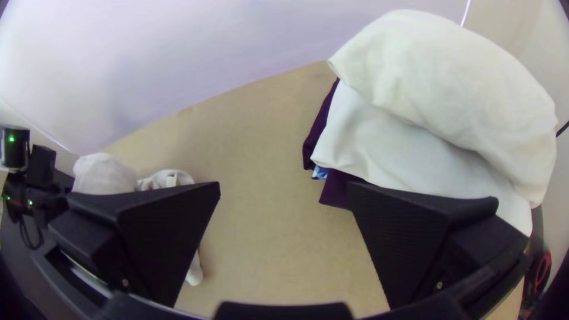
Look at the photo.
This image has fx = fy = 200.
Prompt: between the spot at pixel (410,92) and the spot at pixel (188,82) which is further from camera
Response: the spot at pixel (188,82)

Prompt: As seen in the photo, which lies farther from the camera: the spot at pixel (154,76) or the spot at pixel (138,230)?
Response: the spot at pixel (154,76)

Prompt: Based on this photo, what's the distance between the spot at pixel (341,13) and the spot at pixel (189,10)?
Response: around 13.9 inches

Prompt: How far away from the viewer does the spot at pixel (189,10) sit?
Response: around 13.4 inches

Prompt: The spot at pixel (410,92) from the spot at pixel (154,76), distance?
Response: around 22.5 inches

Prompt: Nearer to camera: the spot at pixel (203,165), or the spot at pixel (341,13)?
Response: the spot at pixel (203,165)

